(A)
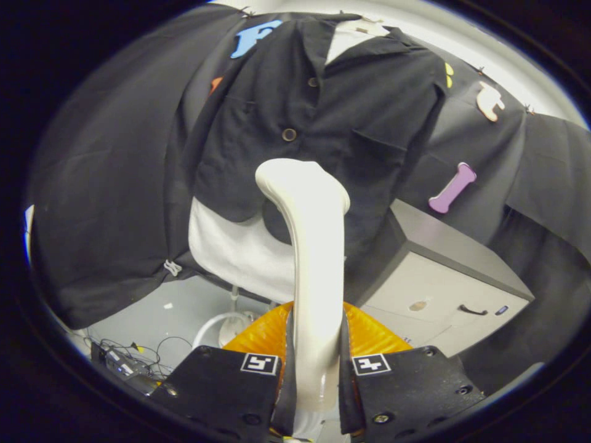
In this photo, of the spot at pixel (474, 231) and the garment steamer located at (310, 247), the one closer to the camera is the garment steamer located at (310, 247).
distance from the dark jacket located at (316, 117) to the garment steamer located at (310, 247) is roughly 25.6 centimeters
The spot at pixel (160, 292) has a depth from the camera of 114.5 centimeters.
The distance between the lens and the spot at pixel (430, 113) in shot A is 24.7 centimeters.
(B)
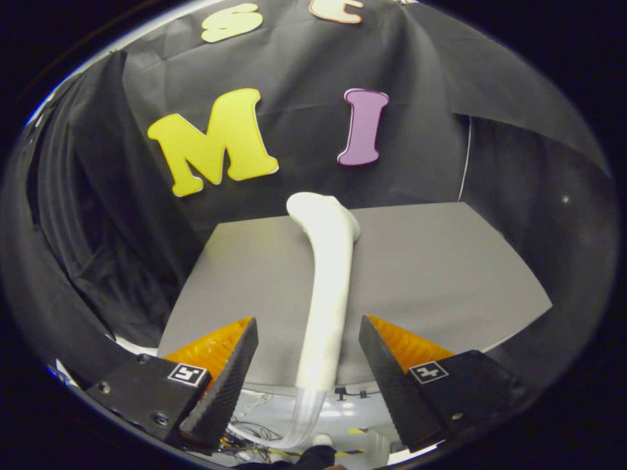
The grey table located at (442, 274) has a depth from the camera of 24.5 centimeters.
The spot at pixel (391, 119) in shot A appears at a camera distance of 25.9 centimeters.
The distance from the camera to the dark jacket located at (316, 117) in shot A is 27.7 centimeters.
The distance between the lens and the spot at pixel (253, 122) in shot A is 29.9 centimeters.
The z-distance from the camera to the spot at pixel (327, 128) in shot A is 28.1 centimeters.
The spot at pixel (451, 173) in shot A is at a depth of 64.7 centimeters.
